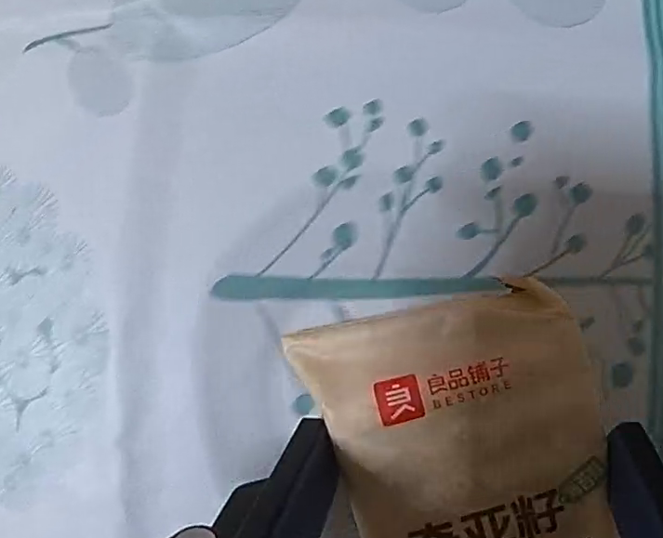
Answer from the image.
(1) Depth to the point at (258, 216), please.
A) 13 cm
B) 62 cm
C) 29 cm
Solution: A
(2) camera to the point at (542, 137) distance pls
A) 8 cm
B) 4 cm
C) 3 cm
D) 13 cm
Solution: D
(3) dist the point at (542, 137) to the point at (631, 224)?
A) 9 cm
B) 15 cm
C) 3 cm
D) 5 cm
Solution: C
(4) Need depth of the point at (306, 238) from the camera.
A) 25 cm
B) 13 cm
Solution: B
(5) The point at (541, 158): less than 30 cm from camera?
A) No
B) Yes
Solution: B
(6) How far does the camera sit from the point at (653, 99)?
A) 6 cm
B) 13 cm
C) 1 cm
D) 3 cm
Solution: B
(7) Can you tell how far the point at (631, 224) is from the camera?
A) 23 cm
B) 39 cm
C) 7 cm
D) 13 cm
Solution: D
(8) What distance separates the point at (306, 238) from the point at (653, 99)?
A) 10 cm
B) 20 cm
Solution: A
